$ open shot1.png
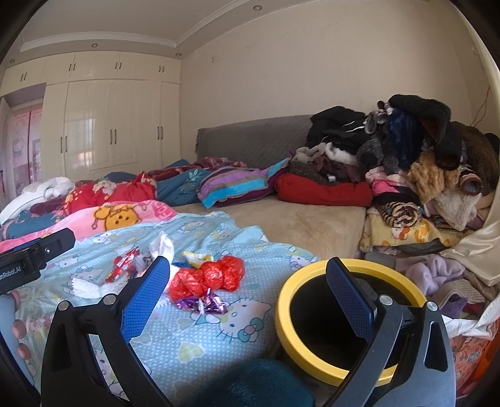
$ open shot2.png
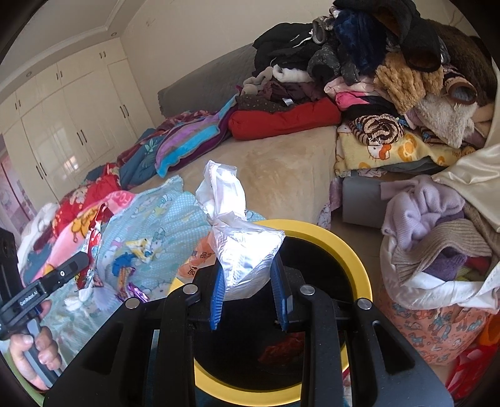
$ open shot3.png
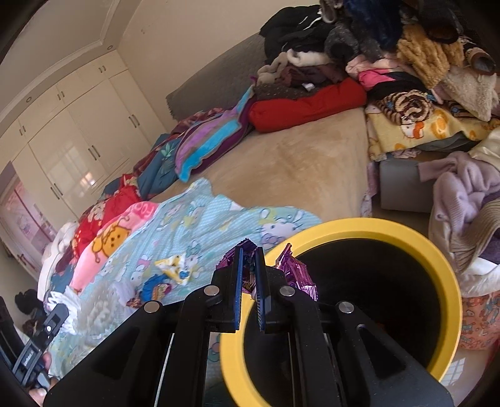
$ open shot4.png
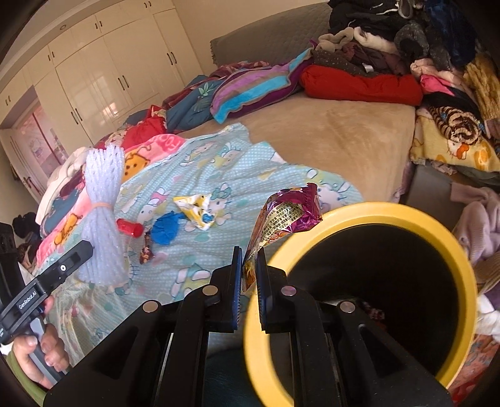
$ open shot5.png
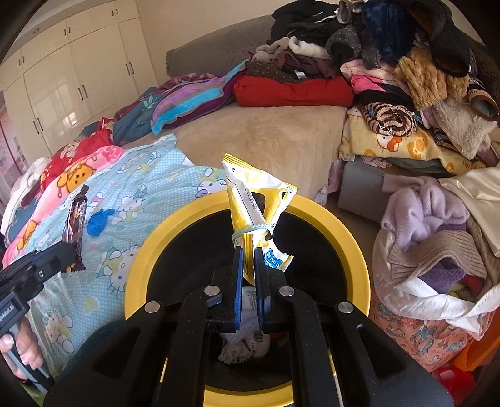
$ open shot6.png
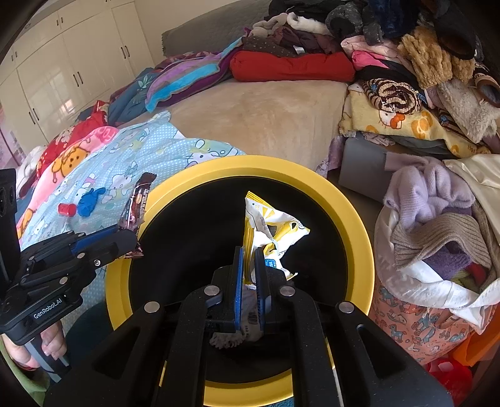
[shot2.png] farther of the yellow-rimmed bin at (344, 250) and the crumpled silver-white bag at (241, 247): yellow-rimmed bin
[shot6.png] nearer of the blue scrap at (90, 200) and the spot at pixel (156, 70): blue scrap at (90, 200)
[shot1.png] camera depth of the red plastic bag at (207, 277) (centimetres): 29.9
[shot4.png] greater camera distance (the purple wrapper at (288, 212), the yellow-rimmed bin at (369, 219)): yellow-rimmed bin
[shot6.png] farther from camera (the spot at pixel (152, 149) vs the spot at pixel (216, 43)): spot at pixel (216, 43)
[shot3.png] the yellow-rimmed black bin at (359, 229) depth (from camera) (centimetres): 21.7
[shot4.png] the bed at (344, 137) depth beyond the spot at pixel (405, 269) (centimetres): 20.8
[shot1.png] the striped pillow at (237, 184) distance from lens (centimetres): 95.6
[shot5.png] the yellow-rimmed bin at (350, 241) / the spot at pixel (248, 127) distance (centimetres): 48.5
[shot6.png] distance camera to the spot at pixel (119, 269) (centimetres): 16.8
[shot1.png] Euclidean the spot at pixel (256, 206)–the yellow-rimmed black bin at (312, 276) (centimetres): 60.3
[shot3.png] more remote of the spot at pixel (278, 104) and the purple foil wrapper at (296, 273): spot at pixel (278, 104)
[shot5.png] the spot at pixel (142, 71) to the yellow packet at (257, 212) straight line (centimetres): 331.3
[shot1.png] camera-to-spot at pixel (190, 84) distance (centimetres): 262.6
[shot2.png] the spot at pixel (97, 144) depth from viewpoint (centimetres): 207.2
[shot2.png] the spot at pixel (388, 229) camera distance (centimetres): 37.1
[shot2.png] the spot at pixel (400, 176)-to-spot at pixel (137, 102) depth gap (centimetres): 184.3
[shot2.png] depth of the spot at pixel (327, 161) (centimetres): 68.7
